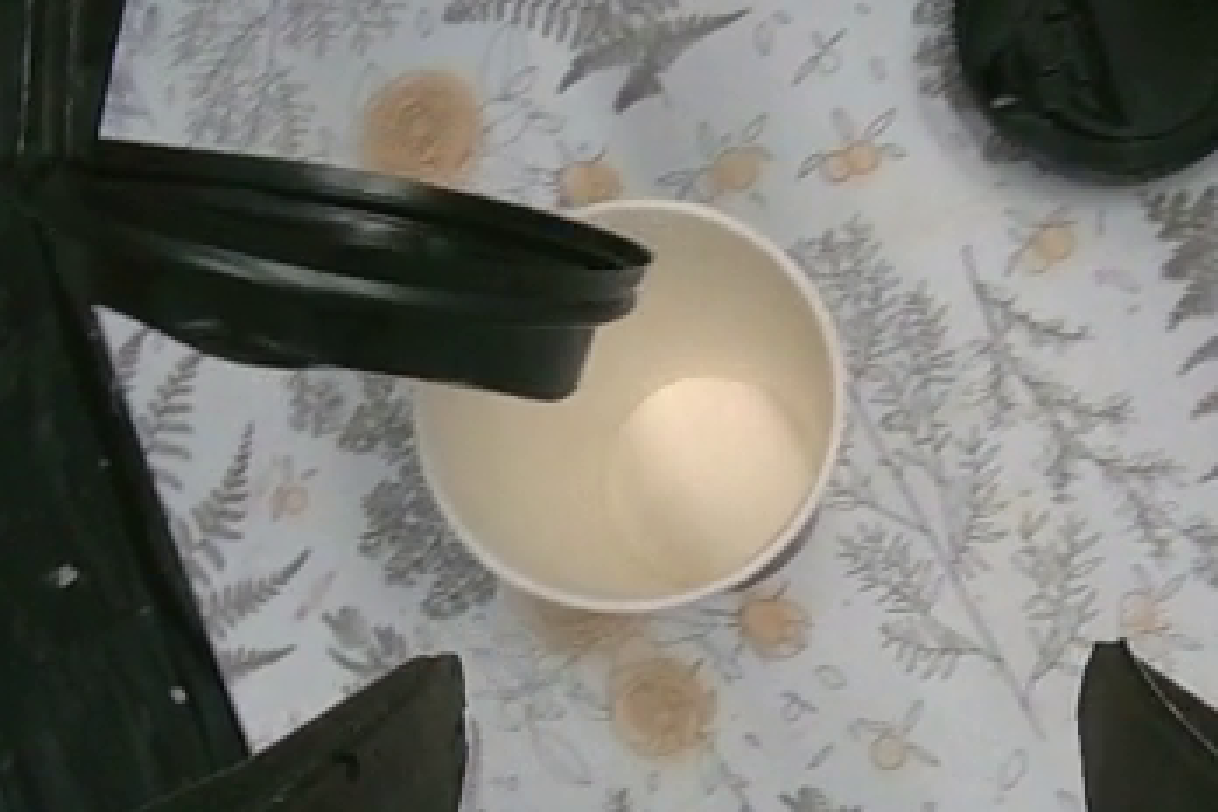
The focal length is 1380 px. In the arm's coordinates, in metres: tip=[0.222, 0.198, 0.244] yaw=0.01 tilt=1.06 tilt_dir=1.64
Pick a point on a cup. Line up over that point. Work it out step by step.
Cup: at (649, 495)
Going straight down, the gripper lands at: (873, 737)
Gap right in the picture: about -0.063 m
Gap up in the picture: about 0.068 m
Picture right, in the arm's axes = (cos(yaw), sin(yaw)) = (cos(0.01), sin(0.01)) = (1.000, 0.010)
Picture up, in the arm's axes = (-sin(yaw), cos(yaw)) = (-0.010, 1.000)
Move = gap right * picture right + gap up * picture up = -0.063 * (1.000, 0.010) + 0.068 * (-0.010, 1.000) = (-0.064, 0.067) m
Goal = tip + move = (0.222, 0.198) + (-0.064, 0.067) = (0.158, 0.265) m
Length of the move = sqrt((-0.064)^2 + 0.067^2) = 0.093 m
Lined up before the move (within 0.02 m)? 0.093 >= 0.02, so no
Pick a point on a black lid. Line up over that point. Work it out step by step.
Black lid: at (281, 267)
Going straight down, the gripper lands at: (873, 737)
Gap right in the picture: about -0.061 m
Gap up in the picture: about 0.052 m
Picture right, in the arm's axes = (cos(yaw), sin(yaw)) = (cos(0.01), sin(0.01)) = (1.000, 0.010)
Picture up, in the arm's axes = (-sin(yaw), cos(yaw)) = (-0.010, 1.000)
Move = gap right * picture right + gap up * picture up = -0.061 * (1.000, 0.010) + 0.052 * (-0.010, 1.000) = (-0.062, 0.051) m
Goal = tip + move = (0.222, 0.198) + (-0.062, 0.051) = (0.160, 0.249) m
Length of the move = sqrt((-0.062)^2 + 0.051^2) = 0.080 m
Lined up before the move (within 0.02 m)? 0.080 >= 0.02, so no
